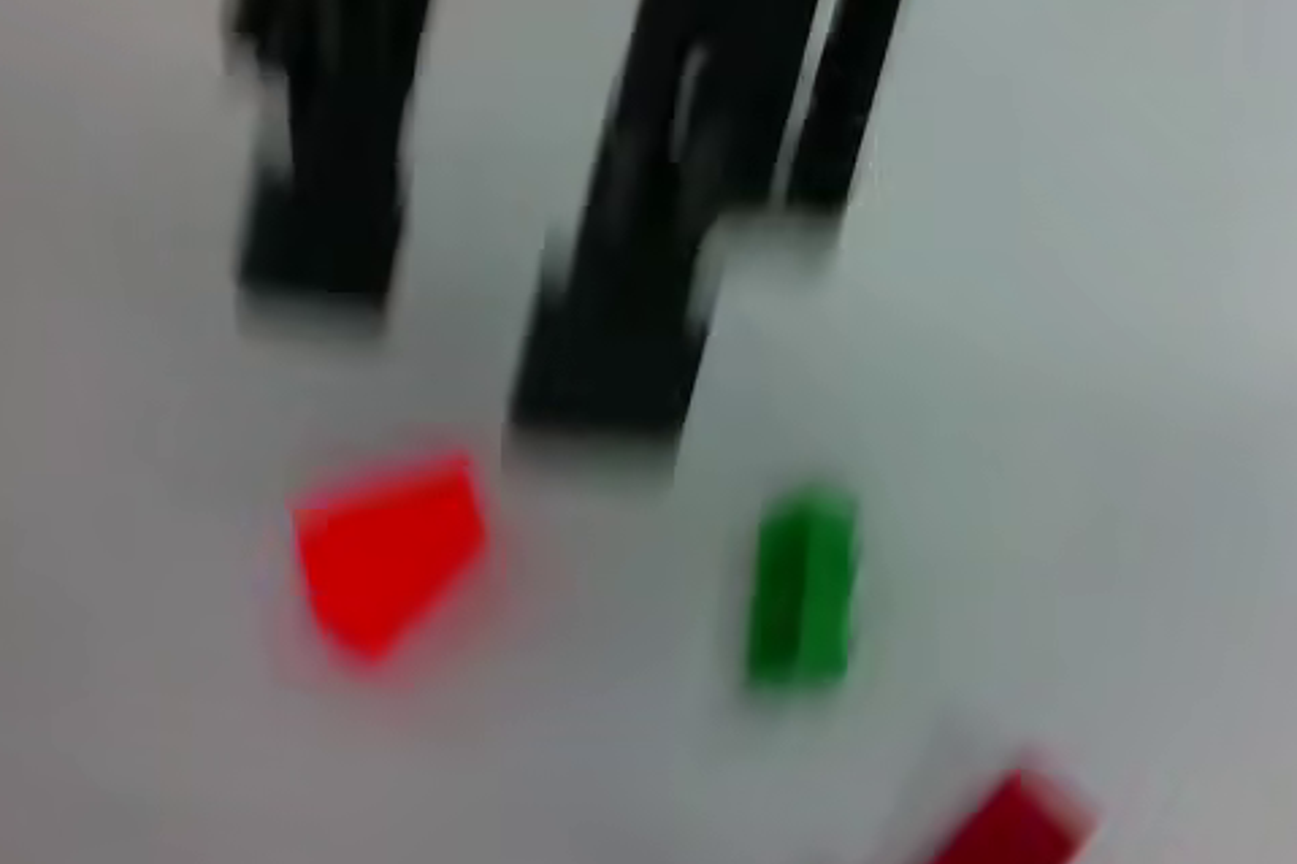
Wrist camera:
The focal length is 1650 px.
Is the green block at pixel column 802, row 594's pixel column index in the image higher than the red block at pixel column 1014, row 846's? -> no
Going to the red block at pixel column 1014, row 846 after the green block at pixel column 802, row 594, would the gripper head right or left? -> right
